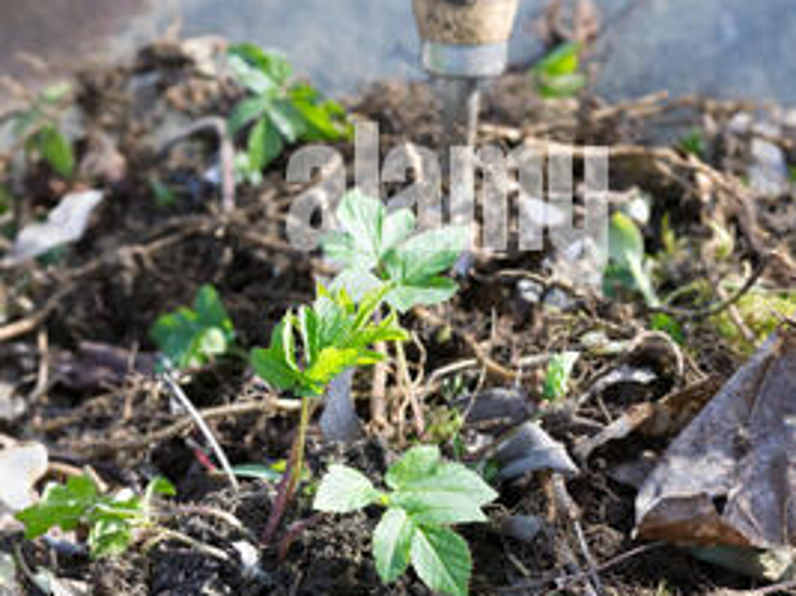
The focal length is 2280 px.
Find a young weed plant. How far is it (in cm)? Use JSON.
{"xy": [320, 365], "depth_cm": 51.3}
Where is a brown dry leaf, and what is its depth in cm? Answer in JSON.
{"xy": [761, 451], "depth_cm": 54.4}
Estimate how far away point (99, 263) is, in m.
0.65
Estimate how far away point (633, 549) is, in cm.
53.5
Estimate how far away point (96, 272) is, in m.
0.65
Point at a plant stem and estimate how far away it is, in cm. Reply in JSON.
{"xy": [290, 475], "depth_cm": 52.8}
